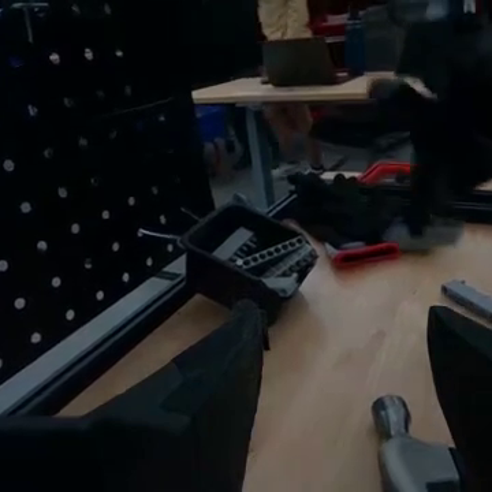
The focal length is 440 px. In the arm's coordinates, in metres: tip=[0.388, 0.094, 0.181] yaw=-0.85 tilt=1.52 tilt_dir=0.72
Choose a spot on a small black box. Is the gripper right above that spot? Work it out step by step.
Small black box: pixel (250, 257)
Going straight down, the gripper lands: below the picture
Gap right in the picture ≈ -0.069 m
Gap up in the picture ≈ 0.294 m
Picture right, in the arm's axes = (cos(yaw), sin(yaw)) = (cos(-0.85), sin(-0.85)) = (0.660, -0.751)
Picture up, in the arm's axes = (-sin(yaw), cos(yaw)) = (0.751, 0.660)
Move = gap right · picture right + gap up · picture up = -0.069 · (0.660, -0.751) + 0.294 · (0.751, 0.660) = (0.175, 0.246) m
New position = tip + move = (0.388, 0.094) + (0.175, 0.246) = (0.563, 0.340) m
Distance to move = √(0.175² + 0.246²) = 0.302 m
Lined up (within 0.02 m)? 0.302 ≥ 0.02, so no
